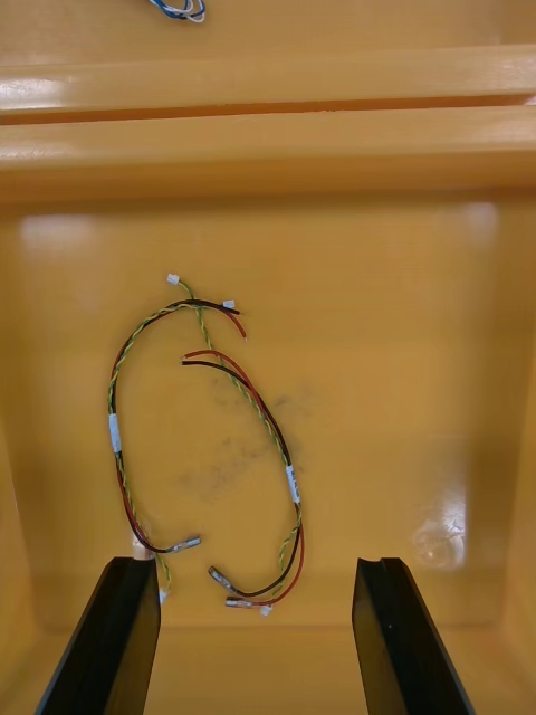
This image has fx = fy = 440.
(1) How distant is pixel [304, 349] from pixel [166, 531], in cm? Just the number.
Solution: 13.9
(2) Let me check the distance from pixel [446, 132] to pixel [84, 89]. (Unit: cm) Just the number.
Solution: 12.7
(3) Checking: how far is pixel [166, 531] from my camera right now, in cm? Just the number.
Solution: 26.6
